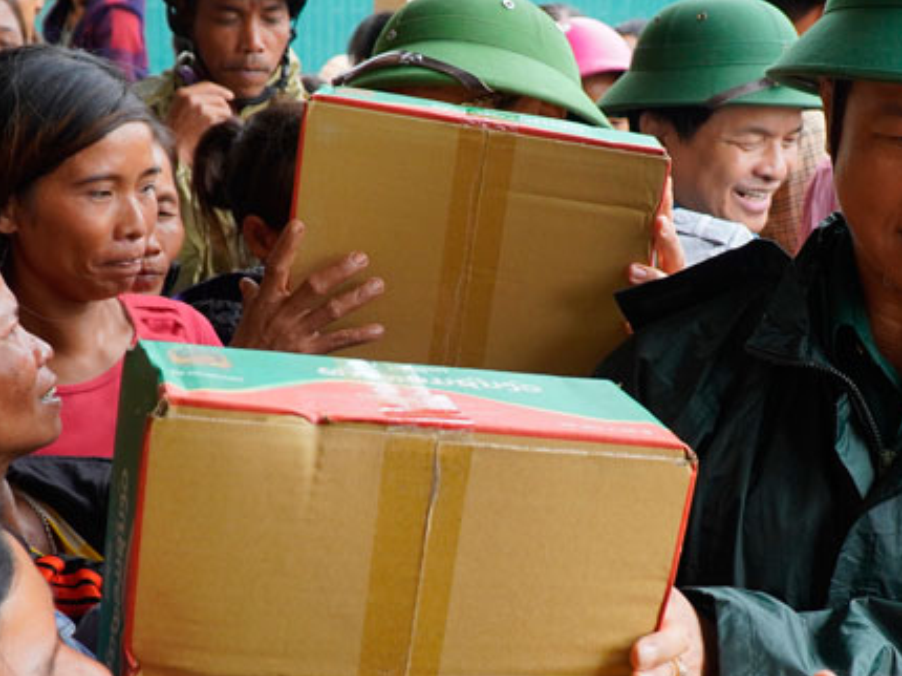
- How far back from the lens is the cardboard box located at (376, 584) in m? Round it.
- approx. 1.3 m
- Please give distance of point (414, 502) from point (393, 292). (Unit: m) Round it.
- approx. 0.6 m
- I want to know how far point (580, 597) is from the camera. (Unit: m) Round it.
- approx. 1.3 m
